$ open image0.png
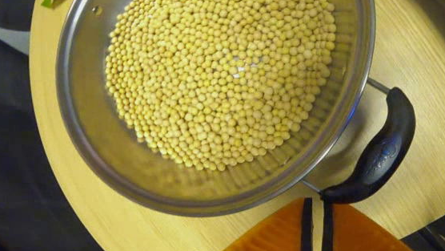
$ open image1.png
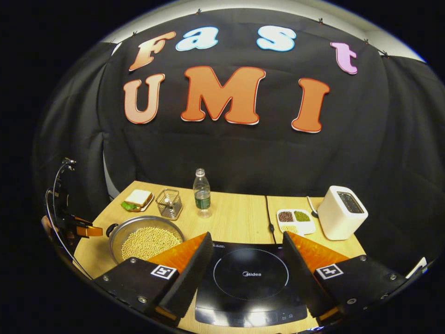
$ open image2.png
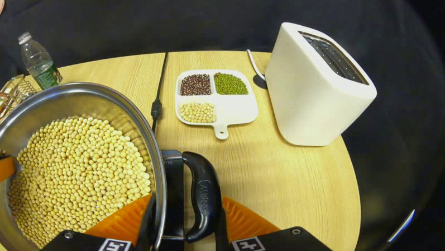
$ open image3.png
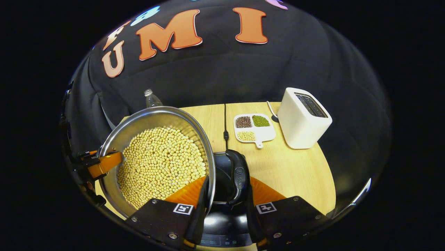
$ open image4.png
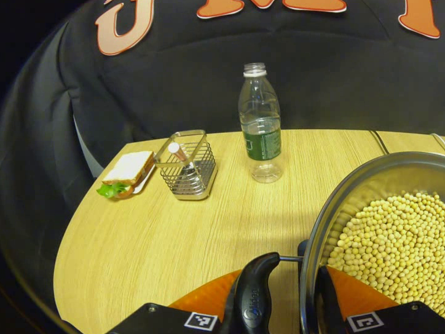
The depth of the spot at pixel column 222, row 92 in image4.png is 55.3 cm.
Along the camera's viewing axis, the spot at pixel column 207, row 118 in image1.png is 61.1 cm out.
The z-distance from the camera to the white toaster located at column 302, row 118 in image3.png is 25.6 cm.
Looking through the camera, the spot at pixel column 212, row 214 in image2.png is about 11.2 cm away.
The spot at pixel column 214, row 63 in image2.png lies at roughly 35.3 cm from the camera.
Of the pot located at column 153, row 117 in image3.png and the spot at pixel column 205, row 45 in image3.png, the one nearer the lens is the pot located at column 153, row 117 in image3.png.
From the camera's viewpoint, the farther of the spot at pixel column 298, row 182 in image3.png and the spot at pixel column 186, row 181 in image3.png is the spot at pixel column 298, row 182 in image3.png.
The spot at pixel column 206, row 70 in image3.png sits 45.0 cm from the camera.
